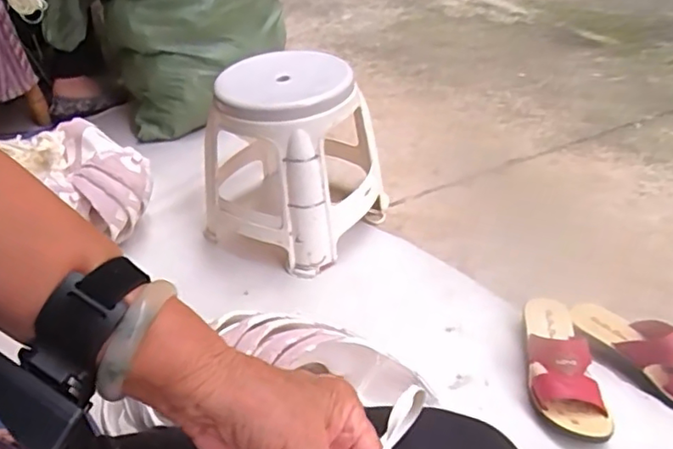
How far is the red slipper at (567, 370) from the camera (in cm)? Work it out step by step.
Edge pixels: (536, 298), (581, 438)
Real span parallel to the image plane ≈ 20.4 cm
Span in the image = √((581 − 536)² + (438 − 298)²) = 147 px
Focal length ≈ 580 px
Distance = focal length × real span ÷ span in the image = 580 × 20.4 ÷ 147 = 80.5 cm
